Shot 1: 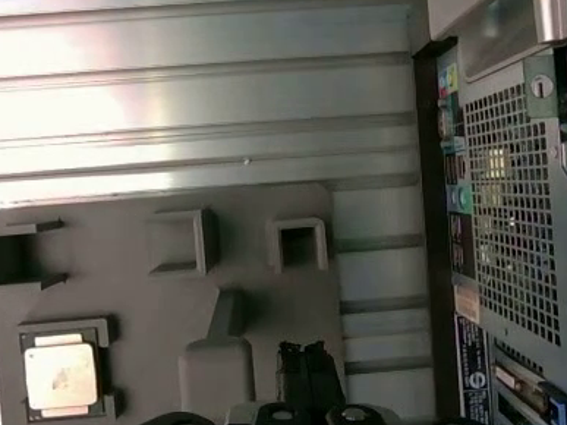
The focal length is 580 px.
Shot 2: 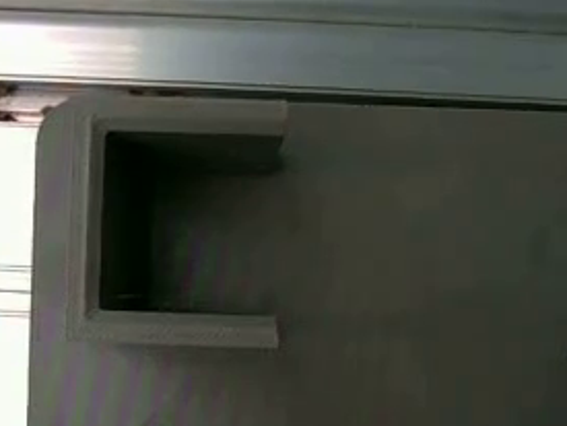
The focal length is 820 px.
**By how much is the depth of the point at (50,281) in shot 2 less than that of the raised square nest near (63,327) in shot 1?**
7.6 in

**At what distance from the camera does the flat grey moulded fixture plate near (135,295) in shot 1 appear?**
roughly 14.5 in

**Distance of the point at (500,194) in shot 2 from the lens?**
roughly 6.7 in

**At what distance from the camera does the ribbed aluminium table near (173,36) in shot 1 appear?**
roughly 14.4 in

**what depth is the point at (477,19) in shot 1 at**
roughly 10.8 in

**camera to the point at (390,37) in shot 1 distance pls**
roughly 14.6 in

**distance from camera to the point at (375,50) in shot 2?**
roughly 7.0 in

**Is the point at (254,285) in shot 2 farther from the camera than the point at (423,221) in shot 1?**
no

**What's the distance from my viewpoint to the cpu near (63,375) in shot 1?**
roughly 13.9 in

